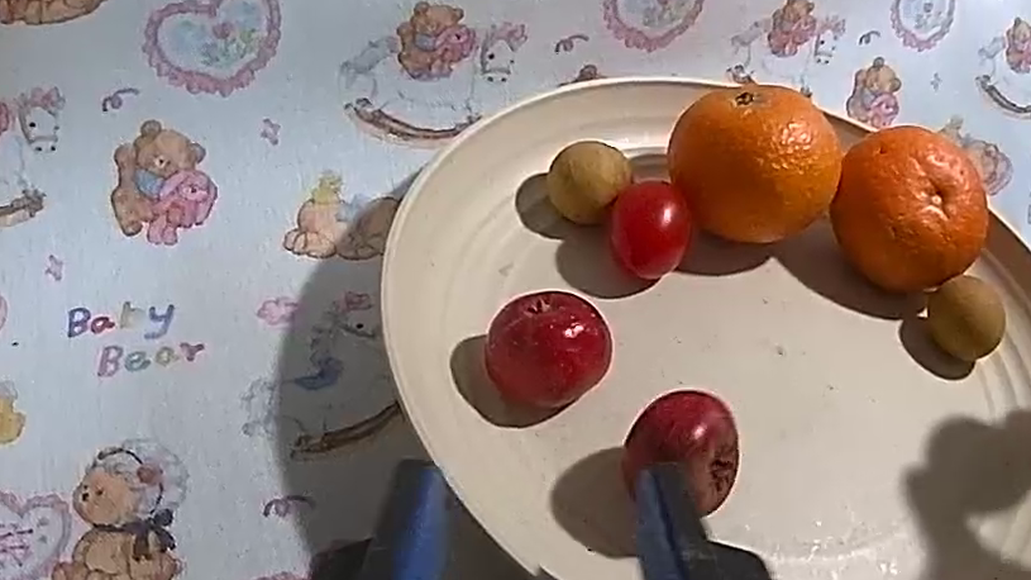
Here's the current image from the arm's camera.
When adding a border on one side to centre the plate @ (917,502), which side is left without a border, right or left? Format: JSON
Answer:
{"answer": "left"}
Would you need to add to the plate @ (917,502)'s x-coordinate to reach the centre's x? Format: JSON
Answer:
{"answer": "no"}
